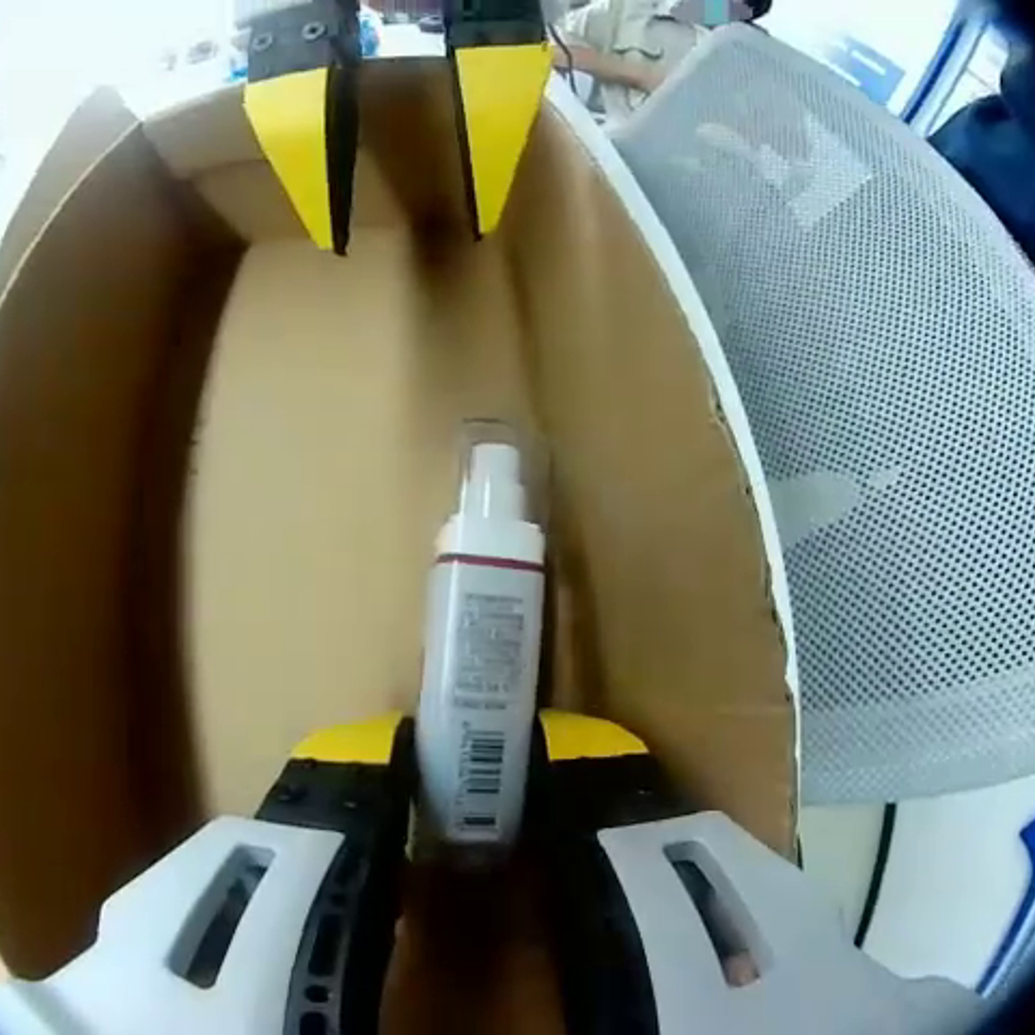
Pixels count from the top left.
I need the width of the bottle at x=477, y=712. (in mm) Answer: 27 mm
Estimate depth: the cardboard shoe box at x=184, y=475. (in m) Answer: 0.14 m
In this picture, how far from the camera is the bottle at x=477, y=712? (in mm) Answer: 97 mm
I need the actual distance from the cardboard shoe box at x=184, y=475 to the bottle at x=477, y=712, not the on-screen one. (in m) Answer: 0.12 m
